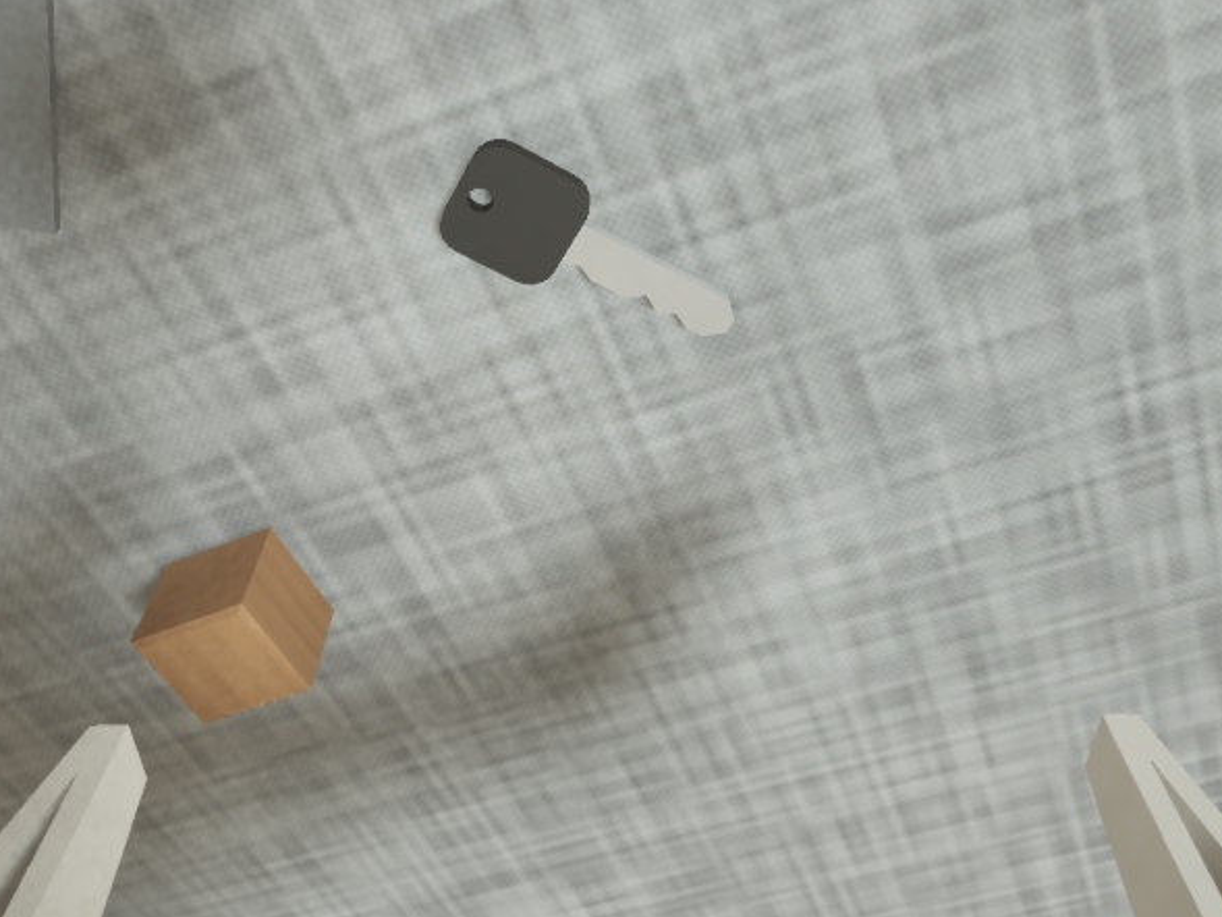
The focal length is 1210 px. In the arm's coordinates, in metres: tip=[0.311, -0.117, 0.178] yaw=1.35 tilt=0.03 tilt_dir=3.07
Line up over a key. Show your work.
Key: at (559, 233)
Going straight down, the gripper lands at: (622, 310)
Error right in the image ~ -0.010 m
Error up in the image ~ 0.015 m
Image right, in the arm's axes = (cos(yaw), sin(yaw)) = (cos(1.35), sin(1.35)) = (0.219, 0.976)
Image up, in the arm's axes = (-sin(yaw), cos(yaw)) = (-0.976, 0.219)
Move = error right * image right + error up * image up = -0.010 * (0.219, 0.976) + 0.015 * (-0.976, 0.219) = (-0.017, -0.006) m
New position = tip + move = (0.311, -0.117) + (-0.017, -0.006) = (0.294, -0.123) m
Length of the move = sqrt((-0.017)**2 + (-0.006)**2) = 0.018 m
Lined up before the move (within 0.02 m)? 0.018 < 0.02, so yes
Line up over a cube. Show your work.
Cube: at (235, 627)
Going straight down, the gripper lands at: (622, 310)
Error right in the image ~ -0.066 m
Error up in the image ~ -0.050 m
Image right, in the arm's axes = (cos(yaw), sin(yaw)) = (cos(1.35), sin(1.35)) = (0.219, 0.976)
Image up, in the arm's axes = (-sin(yaw), cos(yaw)) = (-0.976, 0.219)
Move = error right * image right + error up * image up = -0.066 * (0.219, 0.976) + (-0.050) * (-0.976, 0.219) = (0.034, -0.075) m
New position = tip + move = (0.311, -0.117) + (0.034, -0.075) = (0.345, -0.192) m
Length of the move = sqrt(0.034**2 + (-0.075)**2) = 0.082 m
Lined up before the move (within 0.02 m)? 0.082 >= 0.02, so no
